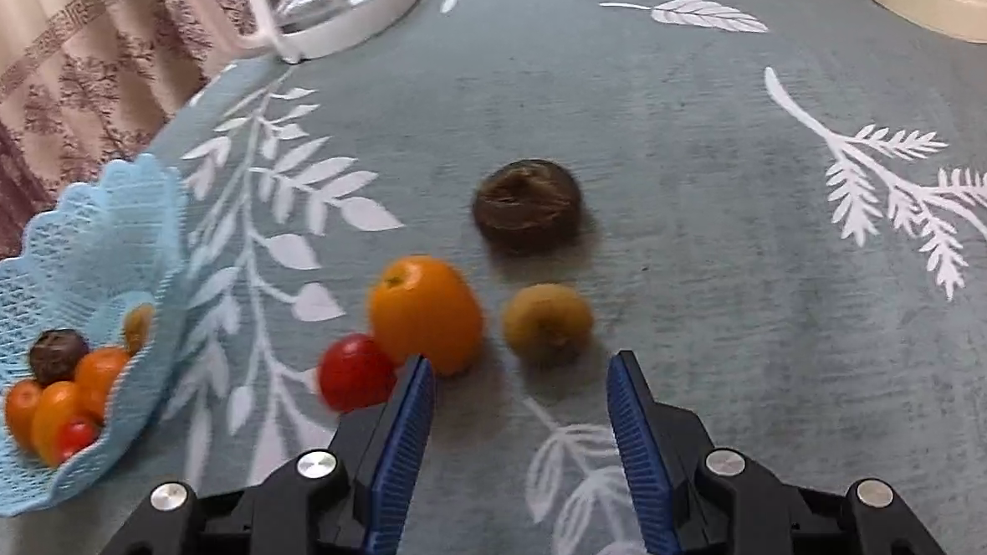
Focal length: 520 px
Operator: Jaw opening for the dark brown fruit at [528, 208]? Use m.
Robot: 0.040 meters
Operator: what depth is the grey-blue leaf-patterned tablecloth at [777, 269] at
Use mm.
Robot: 161 millimeters
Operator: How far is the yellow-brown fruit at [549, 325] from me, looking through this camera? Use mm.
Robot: 151 millimeters
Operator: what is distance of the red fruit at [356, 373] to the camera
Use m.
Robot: 0.153 meters
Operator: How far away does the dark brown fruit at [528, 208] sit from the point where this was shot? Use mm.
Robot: 184 millimeters
